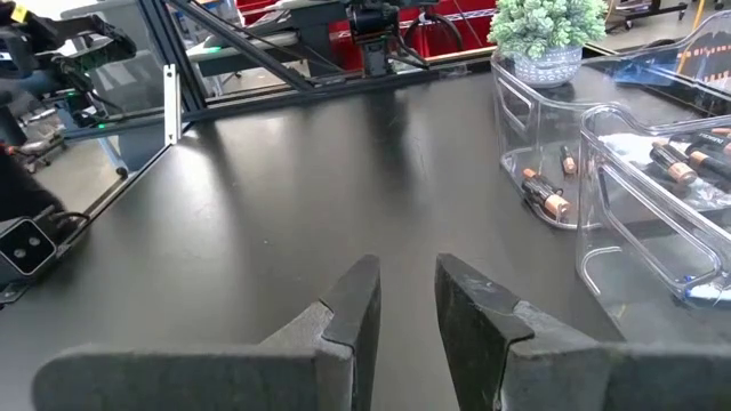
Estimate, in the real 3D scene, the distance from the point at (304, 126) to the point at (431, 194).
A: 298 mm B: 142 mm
A: 298 mm
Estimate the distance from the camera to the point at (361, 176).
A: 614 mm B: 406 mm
B: 406 mm
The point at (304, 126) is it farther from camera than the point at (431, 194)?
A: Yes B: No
A: Yes
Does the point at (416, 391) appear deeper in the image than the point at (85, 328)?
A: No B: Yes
A: No
